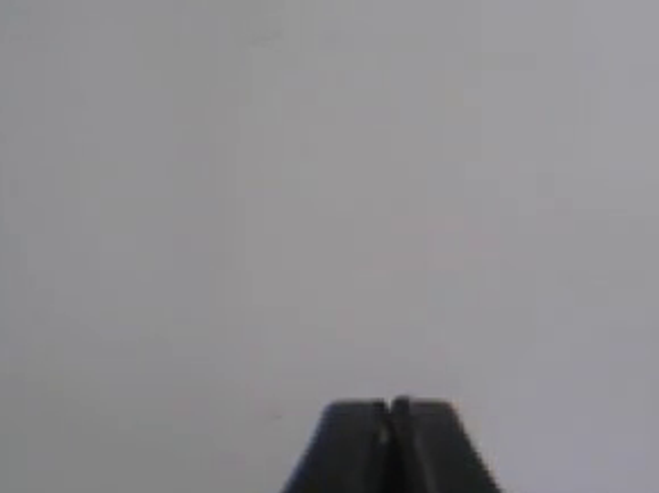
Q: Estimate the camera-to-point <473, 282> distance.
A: 27.7 inches
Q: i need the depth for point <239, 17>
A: 25.1 inches
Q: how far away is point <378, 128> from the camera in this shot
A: 26.4 inches
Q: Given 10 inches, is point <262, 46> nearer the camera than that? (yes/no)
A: no
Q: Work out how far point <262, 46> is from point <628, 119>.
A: 9.5 inches
